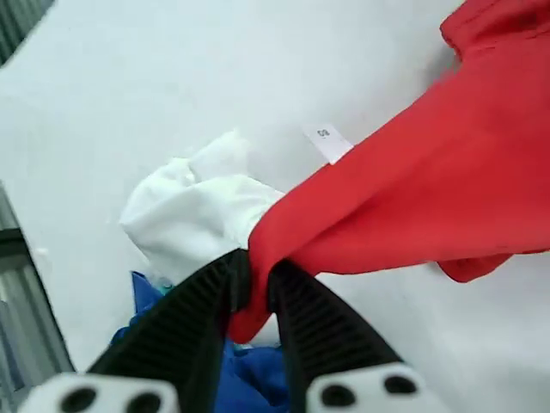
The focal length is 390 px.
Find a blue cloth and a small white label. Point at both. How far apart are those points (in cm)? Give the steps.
Blue cloth: pixel (253, 380), depth ~ 27.4 cm
Small white label: pixel (323, 135), depth ~ 30.5 cm
Offset across the image ~ 18.6 cm
Depth offset = 30.5 - 27.4 = 3.1 cm
Straight-line distance = sqrt(offset across the image**2 + depth offset**2) = sqrt(18.6**2 + 3.1**2) = 18.9 cm
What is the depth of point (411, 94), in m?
0.275
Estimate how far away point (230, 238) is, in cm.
29.7
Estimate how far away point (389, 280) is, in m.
0.295
